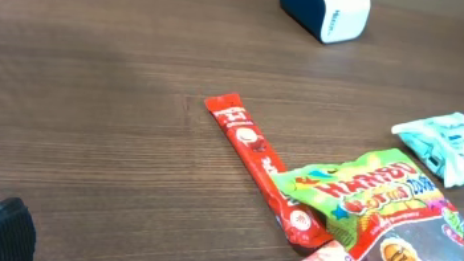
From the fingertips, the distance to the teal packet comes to three hundred fifty-four millimetres.
